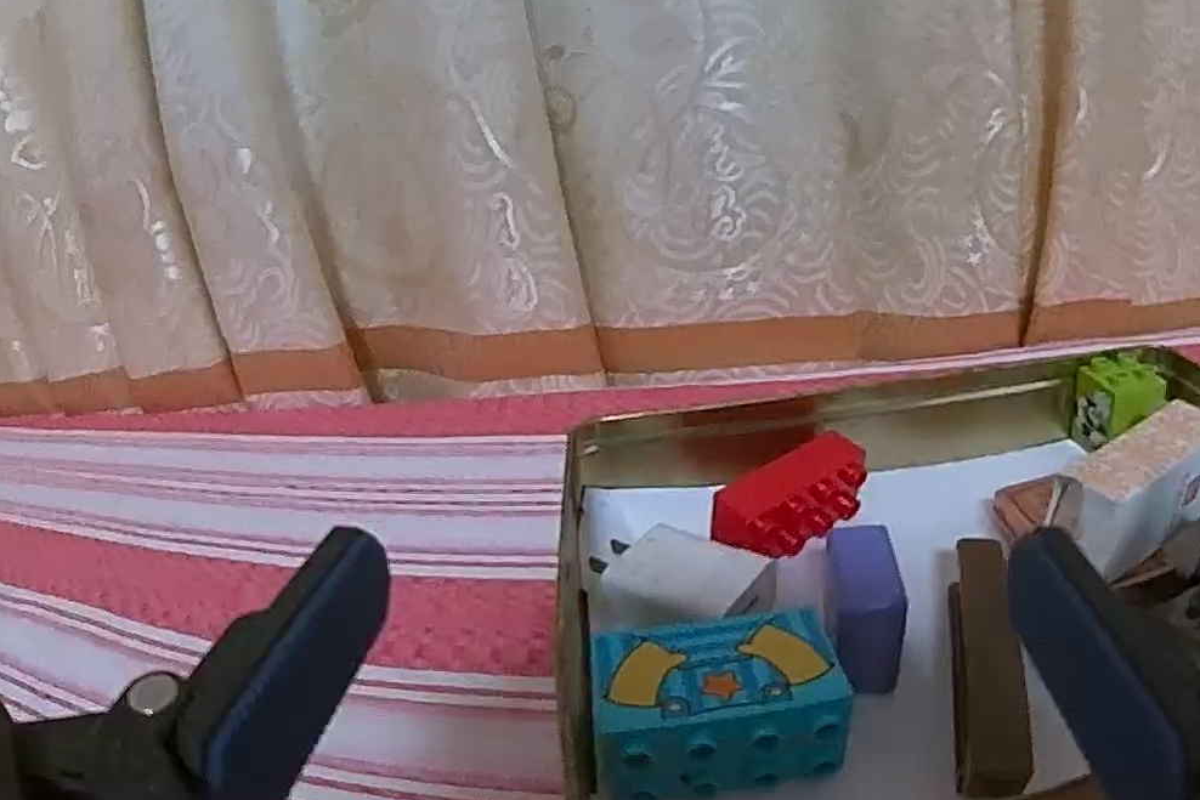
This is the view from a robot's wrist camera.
which one is more distant the white-and-peach box or the red brick
The red brick.

which one is more distant the teal studded block located at <724, 707> or the purple block located at <866, 597>
The purple block.

What does the red brick measure across? Use centimeters.
3.4 centimeters.

Give me the depth of the brown bar. Use centimeters.
17.2 centimeters.

